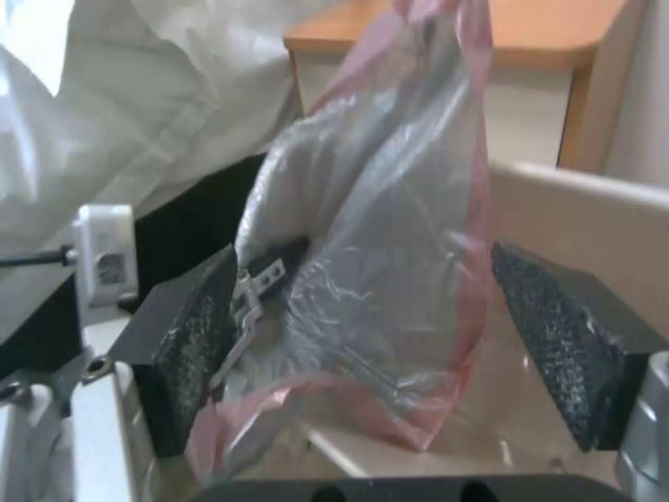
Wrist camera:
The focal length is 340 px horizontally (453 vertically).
Along the viewing direction, how far away is the surface at (567, 137) in centimeters?
Answer:
31.4cm
Estimate the camera's range to the surface at (222, 136). (in centimeters)
Answer:
52.7cm
With the surface at (504, 127) as zero, what's the depth of the surface at (230, 23) in centimeters?
Answer:
14.8cm
Figure out whether the surface at (555, 111) or the surface at (268, 33) is nearer the camera.
Answer:
the surface at (555, 111)
